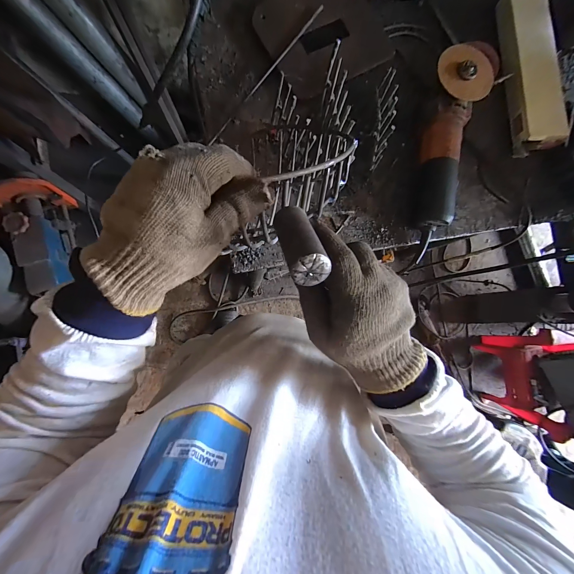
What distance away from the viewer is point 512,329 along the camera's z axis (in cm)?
145.4

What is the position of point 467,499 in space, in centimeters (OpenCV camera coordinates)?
(17.0, 20.1, 25.0)

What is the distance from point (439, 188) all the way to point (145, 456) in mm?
503

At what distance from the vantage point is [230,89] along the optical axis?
0.452 metres

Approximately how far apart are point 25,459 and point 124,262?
0.162m

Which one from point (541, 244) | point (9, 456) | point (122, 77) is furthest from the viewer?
point (541, 244)

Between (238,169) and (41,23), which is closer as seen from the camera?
(238,169)

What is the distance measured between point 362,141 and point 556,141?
34.4cm

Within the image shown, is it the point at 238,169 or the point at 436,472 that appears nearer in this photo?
the point at 238,169

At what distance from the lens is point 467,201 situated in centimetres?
49.4

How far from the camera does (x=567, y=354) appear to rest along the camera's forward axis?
108.8 cm

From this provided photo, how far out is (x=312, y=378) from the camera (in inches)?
11.21

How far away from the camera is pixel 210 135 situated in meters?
0.435

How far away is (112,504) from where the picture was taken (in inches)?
5.72

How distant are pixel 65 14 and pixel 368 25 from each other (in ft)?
2.740

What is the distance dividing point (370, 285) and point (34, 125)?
104.1 centimetres

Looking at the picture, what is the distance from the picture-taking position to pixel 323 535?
0.521 feet

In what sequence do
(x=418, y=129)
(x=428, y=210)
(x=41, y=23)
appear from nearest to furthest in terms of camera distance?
1. (x=428, y=210)
2. (x=418, y=129)
3. (x=41, y=23)

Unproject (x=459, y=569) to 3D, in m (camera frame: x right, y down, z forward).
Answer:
(0.101, 0.165, 0.155)

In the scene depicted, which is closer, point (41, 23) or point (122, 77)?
point (41, 23)

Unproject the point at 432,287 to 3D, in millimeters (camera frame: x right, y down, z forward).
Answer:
(774, 1, 1416)

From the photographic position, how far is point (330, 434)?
237mm

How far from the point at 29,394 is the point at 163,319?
1.126 metres
